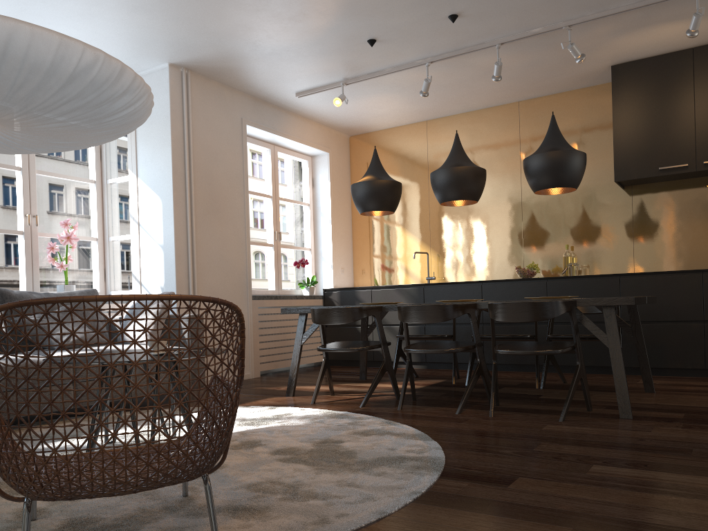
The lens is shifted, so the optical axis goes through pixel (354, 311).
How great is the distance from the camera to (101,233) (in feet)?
18.7

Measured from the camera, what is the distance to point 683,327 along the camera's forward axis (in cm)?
507

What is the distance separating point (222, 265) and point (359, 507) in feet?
13.2

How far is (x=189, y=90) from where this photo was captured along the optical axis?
211 inches

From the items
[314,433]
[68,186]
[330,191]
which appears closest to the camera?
[314,433]

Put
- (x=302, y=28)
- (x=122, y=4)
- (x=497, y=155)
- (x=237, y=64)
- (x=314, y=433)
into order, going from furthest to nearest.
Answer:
(x=497, y=155) → (x=237, y=64) → (x=302, y=28) → (x=122, y=4) → (x=314, y=433)

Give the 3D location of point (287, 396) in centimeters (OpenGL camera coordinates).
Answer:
(-51, -65, -468)

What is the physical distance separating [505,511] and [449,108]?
18.0 ft

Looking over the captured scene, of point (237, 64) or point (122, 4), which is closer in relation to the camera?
point (122, 4)

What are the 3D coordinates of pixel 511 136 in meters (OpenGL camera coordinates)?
(1.68, 1.86, -6.52)

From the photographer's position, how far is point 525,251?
255 inches

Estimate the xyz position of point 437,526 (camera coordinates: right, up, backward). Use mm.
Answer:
(251, -649, -1845)

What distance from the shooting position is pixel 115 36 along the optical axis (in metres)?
4.67

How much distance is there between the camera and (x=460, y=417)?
3.58m

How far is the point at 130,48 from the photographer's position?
4.88 m

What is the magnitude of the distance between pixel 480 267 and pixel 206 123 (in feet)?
10.6

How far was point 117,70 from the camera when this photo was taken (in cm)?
233

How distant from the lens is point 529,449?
2776 millimetres

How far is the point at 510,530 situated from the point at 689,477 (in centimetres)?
92

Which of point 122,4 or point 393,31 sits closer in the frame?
point 122,4

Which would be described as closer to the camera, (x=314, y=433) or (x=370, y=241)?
(x=314, y=433)

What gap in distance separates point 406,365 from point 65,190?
5249 cm

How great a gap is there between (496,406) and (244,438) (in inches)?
66.4
